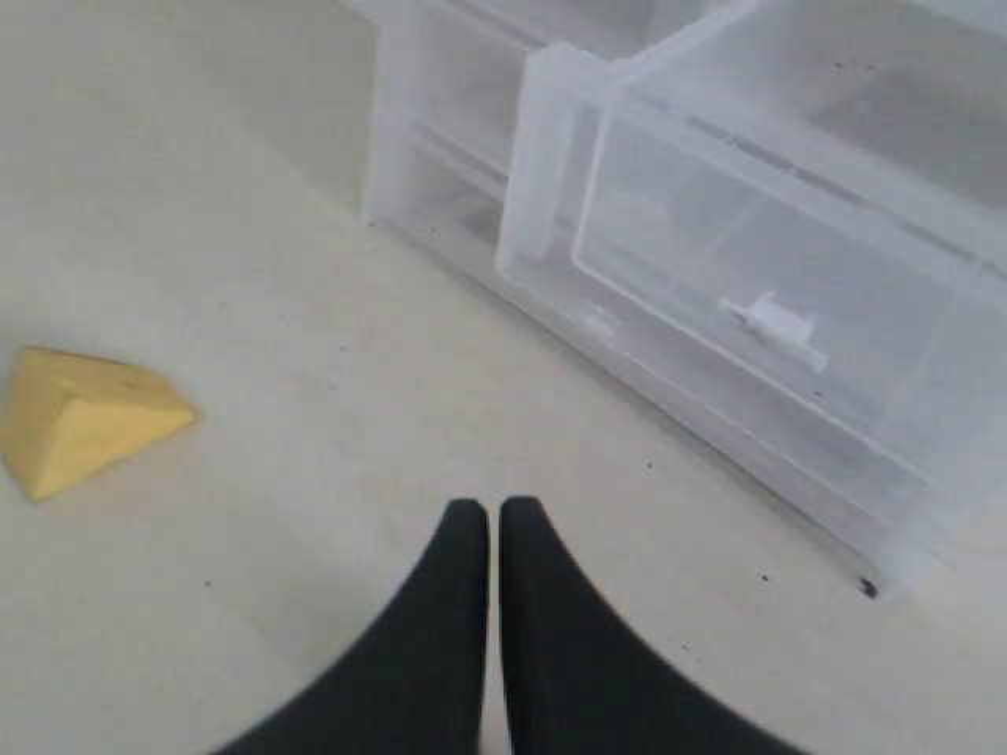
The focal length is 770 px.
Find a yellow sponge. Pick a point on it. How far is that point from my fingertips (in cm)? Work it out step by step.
Where the fingertips would meet: pixel (497, 550), depth ≈ 12.0 cm
Yellow sponge: pixel (82, 412), depth ≈ 28.6 cm
Forward = object depth - fingertip depth = 28.6 - 12.0 = 16.6 cm
Right of the fingertips ≈ -15.3 cm
Down from the fingertips ≈ -0.7 cm
Distance = sqrt(forward^2 + right^2 + down^2) = sqrt(16.6^2 + (-15.3)^2 + (-0.7)^2) = 22.6 cm
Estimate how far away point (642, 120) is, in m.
0.20
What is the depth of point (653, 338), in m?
0.39
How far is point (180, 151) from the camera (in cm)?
50.4
